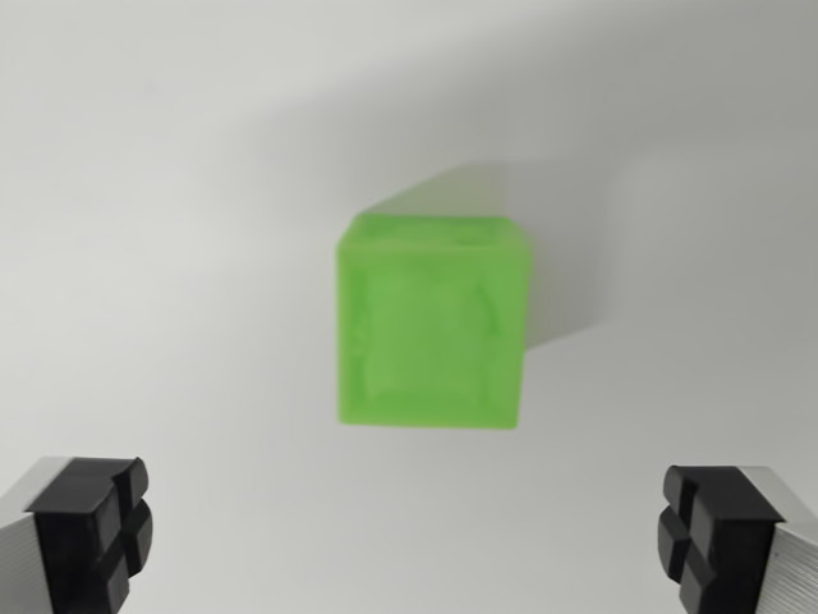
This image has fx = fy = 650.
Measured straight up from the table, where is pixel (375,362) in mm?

~51 mm

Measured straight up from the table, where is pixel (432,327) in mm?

~51 mm

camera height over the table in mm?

~222 mm

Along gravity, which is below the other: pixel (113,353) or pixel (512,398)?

pixel (113,353)

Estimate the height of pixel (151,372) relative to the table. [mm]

~0 mm

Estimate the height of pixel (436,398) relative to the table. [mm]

~51 mm

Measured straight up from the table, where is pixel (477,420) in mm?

~51 mm

